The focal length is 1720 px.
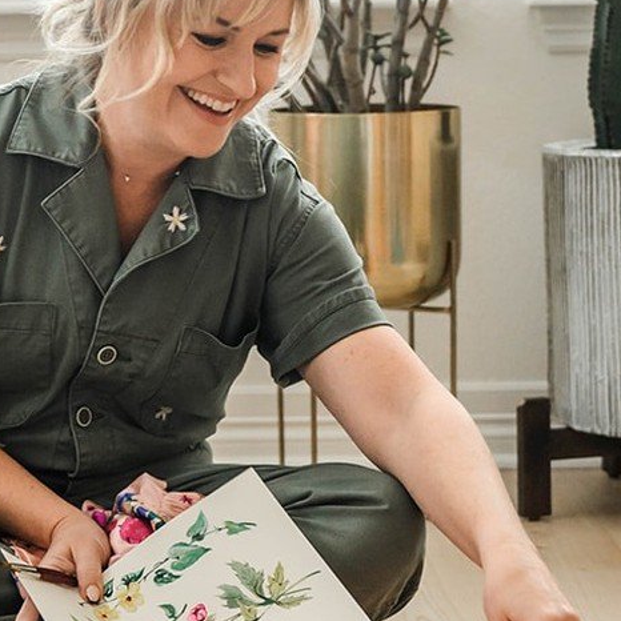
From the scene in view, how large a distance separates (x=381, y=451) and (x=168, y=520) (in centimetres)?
20

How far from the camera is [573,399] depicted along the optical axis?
2313 millimetres

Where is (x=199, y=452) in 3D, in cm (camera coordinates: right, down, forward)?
(-11, 14, 174)

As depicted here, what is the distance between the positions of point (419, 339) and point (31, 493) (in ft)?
3.85

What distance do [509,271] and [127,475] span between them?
107cm

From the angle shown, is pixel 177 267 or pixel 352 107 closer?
pixel 177 267

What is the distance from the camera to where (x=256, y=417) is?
259 centimetres

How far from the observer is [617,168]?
2.21 meters

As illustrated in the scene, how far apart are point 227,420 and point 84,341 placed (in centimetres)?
101

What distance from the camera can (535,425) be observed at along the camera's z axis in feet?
7.63

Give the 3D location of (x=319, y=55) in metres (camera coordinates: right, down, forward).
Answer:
(0.01, -0.37, 2.50)

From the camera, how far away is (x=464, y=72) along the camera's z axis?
2557mm

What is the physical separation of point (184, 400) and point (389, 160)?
674 millimetres

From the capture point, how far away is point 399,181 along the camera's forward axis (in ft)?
7.36

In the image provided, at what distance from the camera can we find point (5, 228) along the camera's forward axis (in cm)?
159

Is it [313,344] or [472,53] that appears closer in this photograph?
[313,344]

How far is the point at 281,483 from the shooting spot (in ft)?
5.39

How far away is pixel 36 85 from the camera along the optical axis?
64.2 inches

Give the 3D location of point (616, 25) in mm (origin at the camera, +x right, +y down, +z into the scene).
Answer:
(403, -376, 2287)

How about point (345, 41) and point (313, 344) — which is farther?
point (345, 41)

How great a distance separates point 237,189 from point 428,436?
1.01 ft
